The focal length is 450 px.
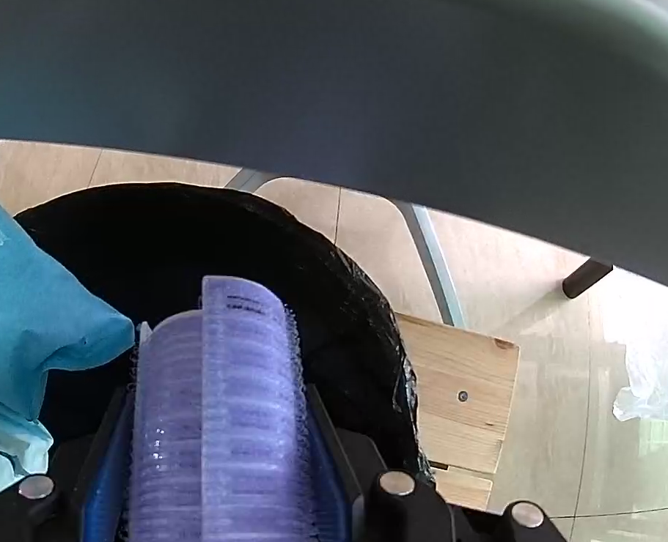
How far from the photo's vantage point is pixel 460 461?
36.1 centimetres

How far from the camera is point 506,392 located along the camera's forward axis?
0.385 meters

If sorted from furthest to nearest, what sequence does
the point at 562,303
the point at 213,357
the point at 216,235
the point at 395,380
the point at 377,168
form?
the point at 562,303 → the point at 216,235 → the point at 395,380 → the point at 213,357 → the point at 377,168

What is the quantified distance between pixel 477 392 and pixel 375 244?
1.647 feet

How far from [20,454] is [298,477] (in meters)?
0.087

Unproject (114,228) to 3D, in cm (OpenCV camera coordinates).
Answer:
(-8.6, -1.8, 16.2)

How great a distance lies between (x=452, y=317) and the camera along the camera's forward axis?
0.759 meters

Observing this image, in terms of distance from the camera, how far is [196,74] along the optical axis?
4.6 cm

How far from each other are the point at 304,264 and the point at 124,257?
0.246 feet

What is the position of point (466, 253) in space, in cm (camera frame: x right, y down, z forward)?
(26.9, -3.7, 87.7)

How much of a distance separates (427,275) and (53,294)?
712mm

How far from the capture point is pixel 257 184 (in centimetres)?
71.4

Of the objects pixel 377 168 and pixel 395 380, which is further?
pixel 395 380

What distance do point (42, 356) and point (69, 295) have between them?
0.058 ft

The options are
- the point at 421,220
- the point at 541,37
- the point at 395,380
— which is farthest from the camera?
the point at 421,220

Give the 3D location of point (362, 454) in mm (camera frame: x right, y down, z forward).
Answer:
(7, 35, 83)

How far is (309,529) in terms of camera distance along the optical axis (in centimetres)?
7.4

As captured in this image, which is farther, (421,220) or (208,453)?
(421,220)

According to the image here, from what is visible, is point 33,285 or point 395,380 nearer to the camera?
point 33,285

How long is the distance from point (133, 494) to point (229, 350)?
1.35 inches

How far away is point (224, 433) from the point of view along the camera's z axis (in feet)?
0.247

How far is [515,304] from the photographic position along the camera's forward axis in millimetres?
853

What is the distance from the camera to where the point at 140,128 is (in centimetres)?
5.9
